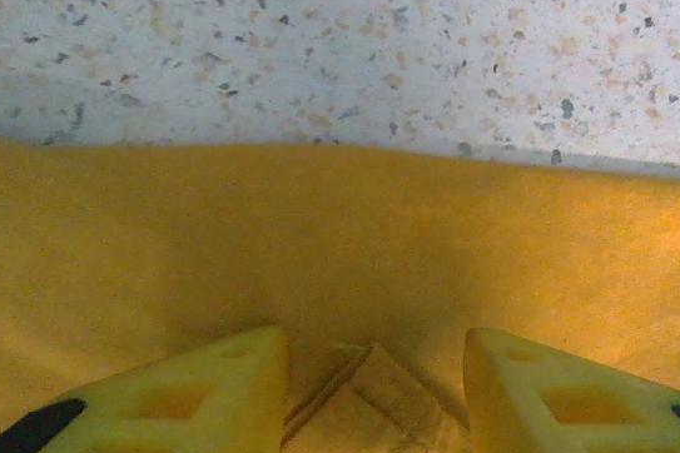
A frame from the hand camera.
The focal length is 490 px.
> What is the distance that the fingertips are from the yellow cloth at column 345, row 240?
2.3 cm
